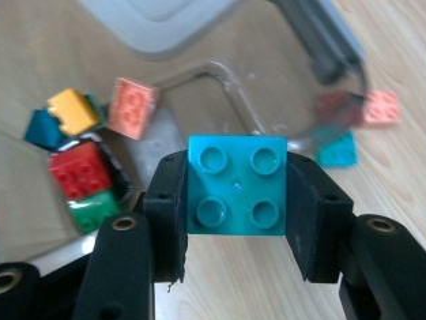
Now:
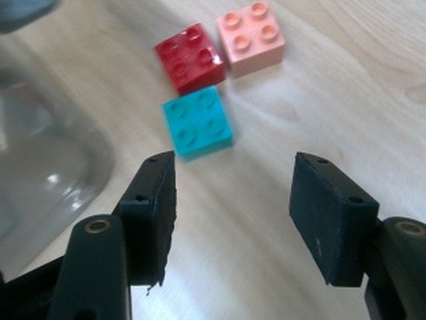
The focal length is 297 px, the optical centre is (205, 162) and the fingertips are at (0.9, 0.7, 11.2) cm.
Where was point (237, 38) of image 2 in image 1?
[374, 108]
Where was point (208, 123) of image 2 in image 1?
[346, 151]
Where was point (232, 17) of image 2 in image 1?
[374, 94]
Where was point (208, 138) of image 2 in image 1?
[344, 159]
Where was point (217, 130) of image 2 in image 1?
[349, 156]
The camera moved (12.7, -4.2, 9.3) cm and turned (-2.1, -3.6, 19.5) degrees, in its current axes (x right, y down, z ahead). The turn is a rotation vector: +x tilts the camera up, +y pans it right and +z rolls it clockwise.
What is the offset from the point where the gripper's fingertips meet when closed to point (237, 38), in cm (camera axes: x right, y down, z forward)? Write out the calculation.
In image 1: (374, 108)
Lens distortion: small
Without the rotation = (374, 108) rotated by (2.1, 3.6, -19.5) degrees = (370, 35)
Disparity in x = 370 - 237 = 133 px
Pixels from centre = 370 - 205 = 165 px
Depth = (focal length * move right - pixels from centre * move ahead) / disparity = (297 * 12.7 - 165 * 9.3) / 133 = (3771.9 - 1534.5) / 133 = 2237.4 / 133 = 16.8 cm
Right of the camera = (x - centre x) * depth / focal length = (237 - 205) * 16.8 / 297 = 1.8 cm
Down from the camera = (y - centre y) * depth / focal length = (38 - 162) * 16.8 / 297 = -7.0 cm
From the fingertips = (right, down, depth) - fingertips = (1.8, -7.0, 16.8) - (0.9, 0.7, 11.2) = (0.9, -7.7, 5.6) cm
Between the fingers? no
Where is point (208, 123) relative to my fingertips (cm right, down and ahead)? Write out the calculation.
In image 1: (346, 151)
Lens distortion: small
Without the rotation = (346, 151) rotated by (2.1, 3.6, -19.5) degrees = (356, 88)
Disparity in x = 356 - 208 = 148 px
Pixels from centre = 356 - 205 = 151 px
Depth = (focal length * move right - pixels from centre * move ahead) / disparity = (297 * 12.7 - 151 * 9.3) / 148 = (3771.9 - 1404.3) / 148 = 2367.6 / 148 = 16.0 cm
Right of the camera = (x - centre x) * depth / focal length = (208 - 205) * 16.0 / 297 = 0.2 cm
Down from the camera = (y - centre y) * depth / focal length = (123 - 162) * 16.0 / 297 = -2.1 cm
From the fingertips = (right, down, depth) - fingertips = (0.2, -2.1, 16.0) - (0.9, 0.7, 11.2) = (-0.7, -2.8, 4.8) cm
Between the fingers? no
